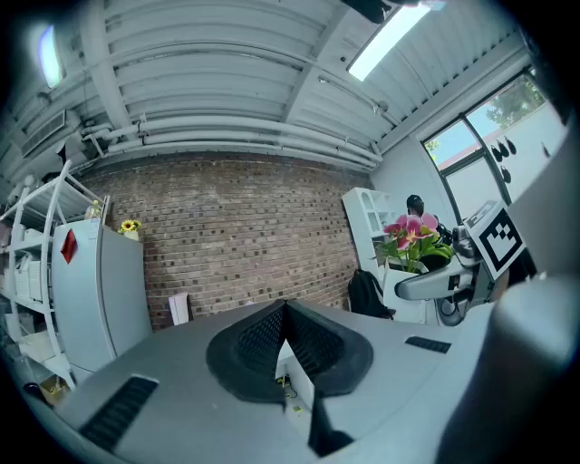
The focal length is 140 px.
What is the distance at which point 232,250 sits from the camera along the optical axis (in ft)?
3.832

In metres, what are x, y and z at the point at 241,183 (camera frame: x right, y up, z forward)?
(-0.496, 0.511, 1.379)

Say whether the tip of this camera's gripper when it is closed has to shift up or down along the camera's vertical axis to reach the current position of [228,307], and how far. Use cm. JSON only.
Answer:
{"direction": "down", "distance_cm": 59.5}

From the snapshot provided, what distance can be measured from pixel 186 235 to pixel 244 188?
2.383 feet

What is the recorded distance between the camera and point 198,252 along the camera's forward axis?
1.047m

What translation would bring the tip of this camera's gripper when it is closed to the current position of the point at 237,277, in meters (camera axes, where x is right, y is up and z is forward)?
(-0.444, -0.353, 1.011)

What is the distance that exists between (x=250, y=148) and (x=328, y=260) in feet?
5.484

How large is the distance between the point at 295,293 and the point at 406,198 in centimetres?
232.6

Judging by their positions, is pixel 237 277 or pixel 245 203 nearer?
pixel 237 277

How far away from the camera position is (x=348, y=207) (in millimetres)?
1750

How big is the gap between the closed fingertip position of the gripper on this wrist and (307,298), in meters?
1.366

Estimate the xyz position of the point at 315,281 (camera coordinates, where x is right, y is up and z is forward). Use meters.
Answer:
(0.295, -0.534, 1.390)

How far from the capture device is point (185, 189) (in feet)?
3.701

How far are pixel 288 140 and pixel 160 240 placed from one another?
1.673 m

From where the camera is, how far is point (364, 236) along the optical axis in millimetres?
1548

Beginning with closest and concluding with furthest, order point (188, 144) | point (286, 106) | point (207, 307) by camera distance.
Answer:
1. point (207, 307)
2. point (188, 144)
3. point (286, 106)

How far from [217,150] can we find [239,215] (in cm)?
87.9

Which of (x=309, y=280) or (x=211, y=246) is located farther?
(x=309, y=280)

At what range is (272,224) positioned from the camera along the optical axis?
1.382 meters

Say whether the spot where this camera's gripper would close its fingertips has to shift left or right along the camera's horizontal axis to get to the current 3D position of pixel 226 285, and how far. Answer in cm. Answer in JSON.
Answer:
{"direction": "left", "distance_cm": 53.5}

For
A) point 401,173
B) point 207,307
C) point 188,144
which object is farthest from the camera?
point 401,173

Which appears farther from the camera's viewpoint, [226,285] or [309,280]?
[309,280]

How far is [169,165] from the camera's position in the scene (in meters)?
1.113

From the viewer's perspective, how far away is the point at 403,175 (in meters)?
1.845

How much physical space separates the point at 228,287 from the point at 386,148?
3217 millimetres

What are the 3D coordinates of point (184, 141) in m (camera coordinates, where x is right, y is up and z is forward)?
(-1.051, 0.910, 1.045)

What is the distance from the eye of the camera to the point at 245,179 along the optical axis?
55.39 inches
